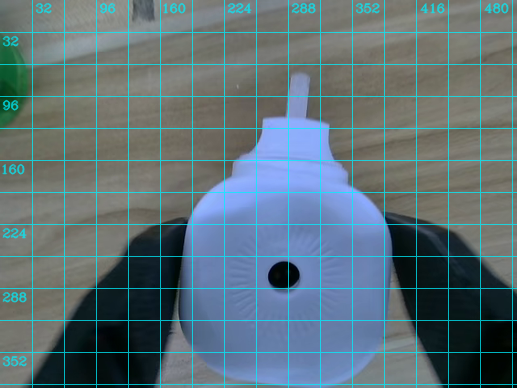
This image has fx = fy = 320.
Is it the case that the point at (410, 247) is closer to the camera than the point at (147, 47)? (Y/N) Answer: Y
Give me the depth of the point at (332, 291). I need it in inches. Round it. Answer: 3 inches
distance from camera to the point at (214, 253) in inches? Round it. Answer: 3 inches
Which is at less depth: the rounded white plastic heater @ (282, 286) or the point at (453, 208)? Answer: The rounded white plastic heater @ (282, 286)
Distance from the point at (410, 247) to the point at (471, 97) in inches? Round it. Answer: 3 inches
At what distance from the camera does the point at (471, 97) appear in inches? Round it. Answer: 5 inches
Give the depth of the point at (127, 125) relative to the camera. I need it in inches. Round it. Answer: 5 inches
